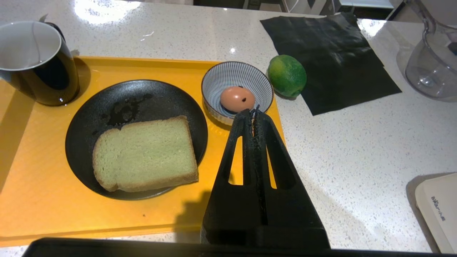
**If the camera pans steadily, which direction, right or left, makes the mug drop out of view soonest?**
Right

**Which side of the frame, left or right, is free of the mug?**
Right

